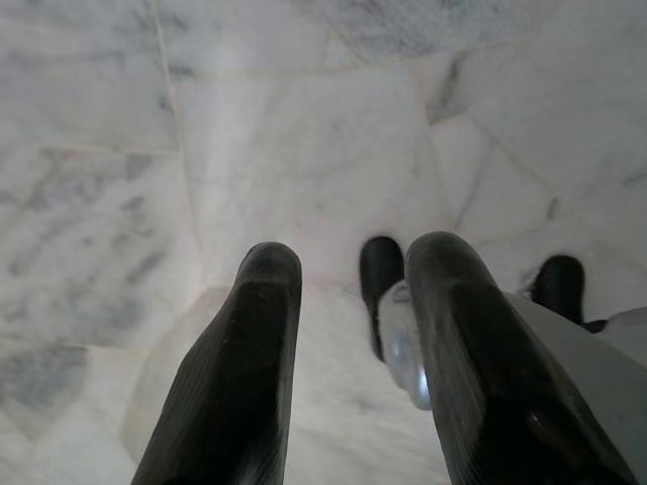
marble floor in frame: Y.
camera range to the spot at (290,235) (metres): 0.631
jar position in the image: Not in the image.
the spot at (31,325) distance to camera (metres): 0.652
